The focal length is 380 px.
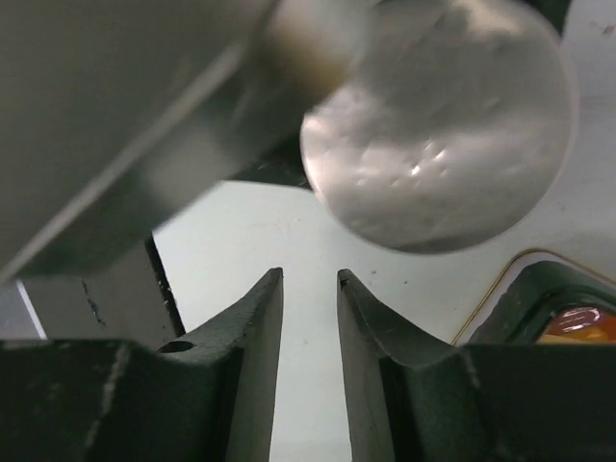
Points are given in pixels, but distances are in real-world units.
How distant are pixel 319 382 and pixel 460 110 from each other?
189 mm

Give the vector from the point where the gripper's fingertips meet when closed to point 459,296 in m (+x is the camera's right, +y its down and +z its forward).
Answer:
(0.079, 0.017, 0.048)

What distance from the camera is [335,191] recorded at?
12.9 centimetres

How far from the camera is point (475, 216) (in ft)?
0.390

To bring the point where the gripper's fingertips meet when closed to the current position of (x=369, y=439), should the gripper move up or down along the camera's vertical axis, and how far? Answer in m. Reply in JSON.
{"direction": "down", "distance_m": 0.024}

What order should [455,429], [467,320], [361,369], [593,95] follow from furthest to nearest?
[467,320] → [593,95] → [361,369] → [455,429]

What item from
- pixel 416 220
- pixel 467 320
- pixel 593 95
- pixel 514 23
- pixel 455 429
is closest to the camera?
pixel 455 429

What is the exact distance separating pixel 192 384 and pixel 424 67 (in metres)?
0.103

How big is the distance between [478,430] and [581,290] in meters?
0.136

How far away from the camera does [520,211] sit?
11.6 cm

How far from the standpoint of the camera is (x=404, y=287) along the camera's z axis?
8.05 inches

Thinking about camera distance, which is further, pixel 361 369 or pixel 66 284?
pixel 66 284

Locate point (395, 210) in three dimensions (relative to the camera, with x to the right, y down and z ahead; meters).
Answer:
(0.027, -0.008, 0.125)

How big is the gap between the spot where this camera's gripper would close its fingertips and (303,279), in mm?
71

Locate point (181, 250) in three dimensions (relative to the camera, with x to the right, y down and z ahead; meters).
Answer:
(-0.083, 0.011, 0.237)

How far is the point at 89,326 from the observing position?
27.5cm

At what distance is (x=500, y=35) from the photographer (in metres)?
0.102

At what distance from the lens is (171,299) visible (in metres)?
0.251

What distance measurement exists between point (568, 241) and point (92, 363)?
0.200 m

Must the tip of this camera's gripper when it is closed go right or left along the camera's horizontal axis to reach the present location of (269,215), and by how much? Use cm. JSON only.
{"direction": "left", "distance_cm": 2.3}

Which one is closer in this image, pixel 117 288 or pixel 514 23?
pixel 514 23

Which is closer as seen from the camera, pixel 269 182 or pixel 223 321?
pixel 223 321

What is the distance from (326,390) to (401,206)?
16.1cm

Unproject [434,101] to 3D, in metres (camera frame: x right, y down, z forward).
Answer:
(0.036, -0.039, 0.111)

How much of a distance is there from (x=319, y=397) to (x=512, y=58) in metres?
0.216

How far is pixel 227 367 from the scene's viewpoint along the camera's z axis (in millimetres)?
58

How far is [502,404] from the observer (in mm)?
31
